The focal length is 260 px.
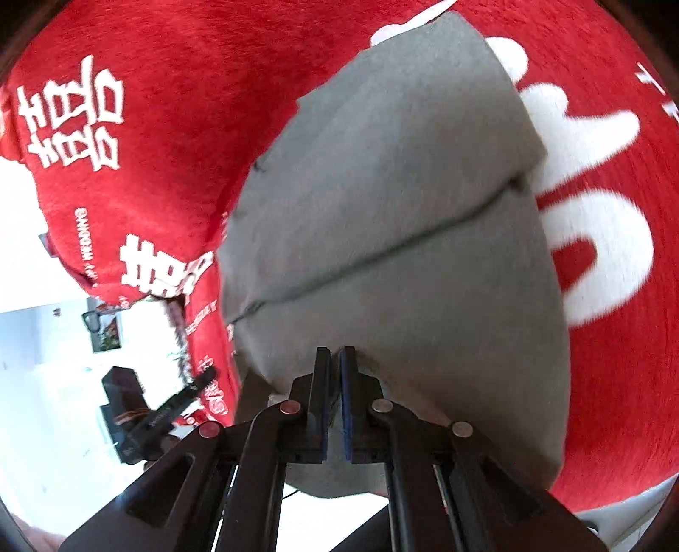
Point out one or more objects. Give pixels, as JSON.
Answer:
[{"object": "bright white floor", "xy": [50, 361]}, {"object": "red cloth", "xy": [191, 105]}]

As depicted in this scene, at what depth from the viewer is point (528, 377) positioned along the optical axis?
9.6 cm

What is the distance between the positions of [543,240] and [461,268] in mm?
48

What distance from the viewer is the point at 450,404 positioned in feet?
0.400

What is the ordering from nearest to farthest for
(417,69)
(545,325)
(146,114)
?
(545,325), (417,69), (146,114)

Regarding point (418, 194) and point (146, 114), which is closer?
point (418, 194)

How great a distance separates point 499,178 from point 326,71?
9.01 inches

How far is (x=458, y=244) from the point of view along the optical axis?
0.420 ft

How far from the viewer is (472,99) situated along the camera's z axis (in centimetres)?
11.2

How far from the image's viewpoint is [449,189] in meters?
0.127

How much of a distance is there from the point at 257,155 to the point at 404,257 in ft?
0.947

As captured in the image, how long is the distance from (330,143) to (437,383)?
20.4 cm

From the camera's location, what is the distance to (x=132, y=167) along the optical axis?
0.870 ft

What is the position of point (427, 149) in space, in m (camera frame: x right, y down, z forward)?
(0.056, -0.082, 0.136)

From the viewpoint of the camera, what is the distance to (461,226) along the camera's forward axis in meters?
0.126

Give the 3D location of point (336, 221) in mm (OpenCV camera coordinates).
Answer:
(1, -48, 190)

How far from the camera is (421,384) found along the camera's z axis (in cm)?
13.7

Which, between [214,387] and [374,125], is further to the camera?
[214,387]
